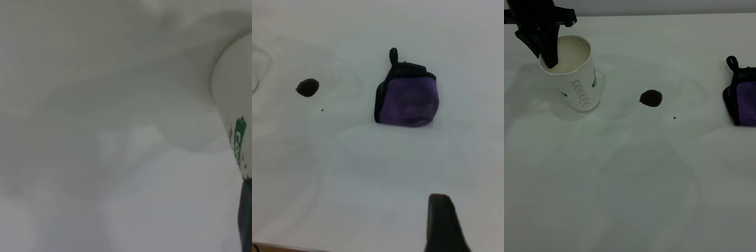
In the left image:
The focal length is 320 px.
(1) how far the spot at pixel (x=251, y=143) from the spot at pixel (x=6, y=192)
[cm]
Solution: 16.8 centimetres
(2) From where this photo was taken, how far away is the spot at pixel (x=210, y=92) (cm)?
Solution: 21.9 centimetres
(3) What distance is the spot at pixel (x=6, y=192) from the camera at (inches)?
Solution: 8.9 inches
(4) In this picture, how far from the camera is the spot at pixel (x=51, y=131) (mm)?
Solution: 210 millimetres
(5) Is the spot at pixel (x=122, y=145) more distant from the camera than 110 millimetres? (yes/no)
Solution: yes
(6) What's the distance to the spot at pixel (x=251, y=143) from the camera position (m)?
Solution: 0.134 metres
